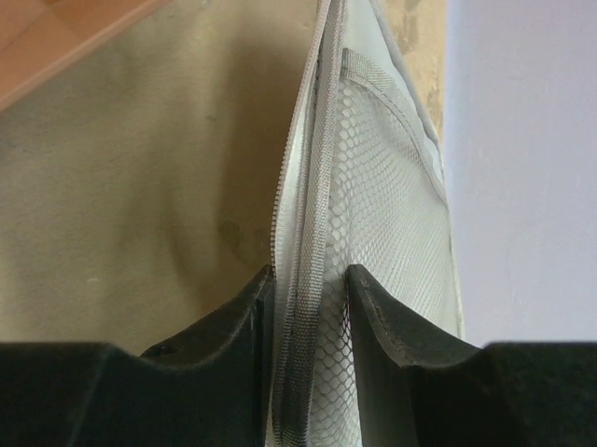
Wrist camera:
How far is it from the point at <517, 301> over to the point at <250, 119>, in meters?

Around 0.438 m.

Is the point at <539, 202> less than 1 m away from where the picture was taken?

Yes

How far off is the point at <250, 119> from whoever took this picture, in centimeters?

Roughly 22.1 cm.

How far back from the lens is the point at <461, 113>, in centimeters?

I'd say 46.6 cm.

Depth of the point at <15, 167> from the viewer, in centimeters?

Approximately 14.0 cm.

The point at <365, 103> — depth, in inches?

I'd say 6.2 in.

